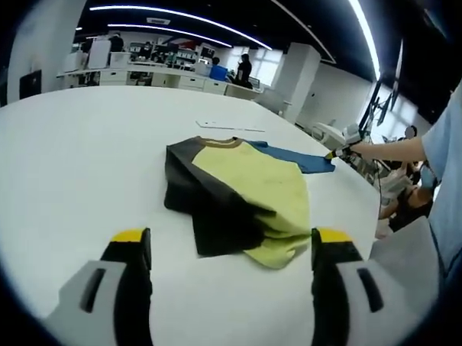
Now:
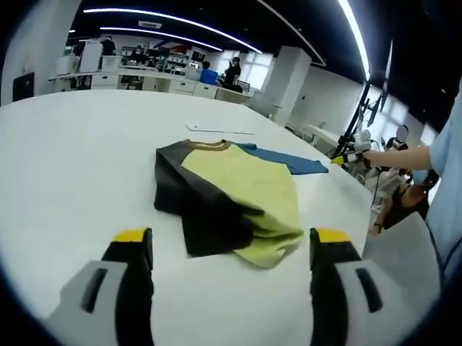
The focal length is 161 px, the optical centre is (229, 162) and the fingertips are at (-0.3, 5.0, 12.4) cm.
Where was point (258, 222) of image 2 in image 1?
[269, 223]
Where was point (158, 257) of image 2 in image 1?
[167, 257]
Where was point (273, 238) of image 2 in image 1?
[284, 239]
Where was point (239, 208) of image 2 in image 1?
[251, 209]
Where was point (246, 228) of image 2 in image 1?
[257, 228]
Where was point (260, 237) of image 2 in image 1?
[271, 237]
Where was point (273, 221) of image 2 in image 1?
[284, 222]
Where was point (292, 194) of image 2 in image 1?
[304, 194]
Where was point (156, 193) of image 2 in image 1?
[167, 192]
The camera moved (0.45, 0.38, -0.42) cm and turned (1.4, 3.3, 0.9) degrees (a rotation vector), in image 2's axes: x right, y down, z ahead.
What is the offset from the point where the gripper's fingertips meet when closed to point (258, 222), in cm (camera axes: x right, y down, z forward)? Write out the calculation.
Match in image 1: (269, 223)
Lens distortion: small
Corrected for the turn = (269, 223) rotated by (-1.4, -3.3, -0.9) degrees = (261, 226)
Parallax in y = 226 − 222 = 4 px, too small to triangulate
Estimated depth ≈ 20.3 cm
Right of the camera ≈ 3.9 cm
Down from the camera ≈ 8.0 cm
Offset = (right, down, depth) − fingertips = (3.9, 8.0, 20.3) − (-0.3, 5.0, 12.4) = (4.2, 3.0, 7.9) cm
Would closing now pinch that exact spot? no
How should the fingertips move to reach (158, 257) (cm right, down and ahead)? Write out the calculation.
Match in image 1: (167, 257)
Lens distortion: too large to triangulate
Estimated depth ≈ 15.0 cm
Right of the camera ≈ -8.3 cm
Down from the camera ≈ 11.1 cm
Offset = (right, down, depth) − fingertips = (-8.3, 11.1, 15.0) − (-0.3, 5.0, 12.4) = (-8.0, 6.1, 2.6) cm
Would closing now pinch that exact spot? no
